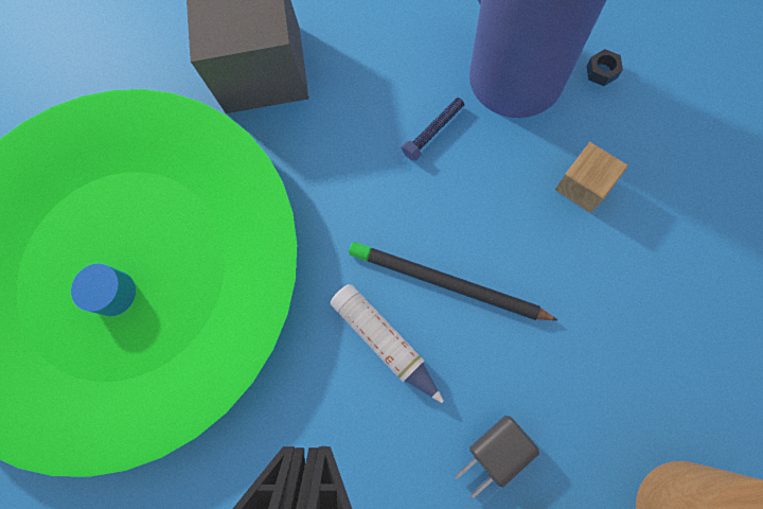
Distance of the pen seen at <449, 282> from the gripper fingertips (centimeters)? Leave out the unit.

21.1

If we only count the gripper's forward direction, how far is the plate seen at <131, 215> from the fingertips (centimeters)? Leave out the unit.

24.3

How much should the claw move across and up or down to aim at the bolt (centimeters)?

right: 5.2, up: 6.5

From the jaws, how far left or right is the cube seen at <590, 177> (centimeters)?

right: 14.2

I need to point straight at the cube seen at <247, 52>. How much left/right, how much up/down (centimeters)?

left: 6.2, up: 11.1

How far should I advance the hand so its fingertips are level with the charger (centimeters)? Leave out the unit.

14.4

